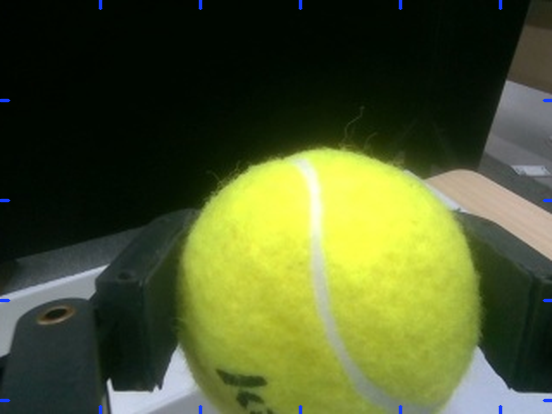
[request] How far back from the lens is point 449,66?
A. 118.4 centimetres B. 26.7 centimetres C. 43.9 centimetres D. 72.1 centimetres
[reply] A
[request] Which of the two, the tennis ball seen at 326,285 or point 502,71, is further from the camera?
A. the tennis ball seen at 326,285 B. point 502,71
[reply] B
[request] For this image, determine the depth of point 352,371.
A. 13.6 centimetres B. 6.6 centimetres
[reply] B
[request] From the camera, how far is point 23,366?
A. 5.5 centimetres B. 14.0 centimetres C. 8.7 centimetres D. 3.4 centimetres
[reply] A
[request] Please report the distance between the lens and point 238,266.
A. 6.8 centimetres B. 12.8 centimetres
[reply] A
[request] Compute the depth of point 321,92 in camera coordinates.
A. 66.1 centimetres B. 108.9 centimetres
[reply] B
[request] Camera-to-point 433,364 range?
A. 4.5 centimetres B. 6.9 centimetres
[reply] B
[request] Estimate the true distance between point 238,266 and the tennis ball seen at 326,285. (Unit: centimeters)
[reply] 1.6 centimetres
